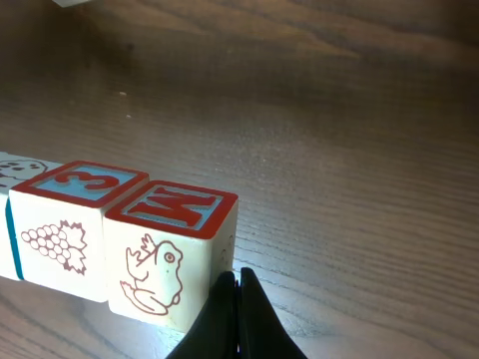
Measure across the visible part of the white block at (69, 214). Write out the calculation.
True size ≈ 4.2 cm
Opposite edges: (47, 287), (86, 162)
Apparent size = √((86 - 47)² + (287 - 162)²) = 131 px
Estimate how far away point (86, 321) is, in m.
0.25
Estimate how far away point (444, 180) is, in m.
0.20
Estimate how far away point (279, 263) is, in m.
0.22
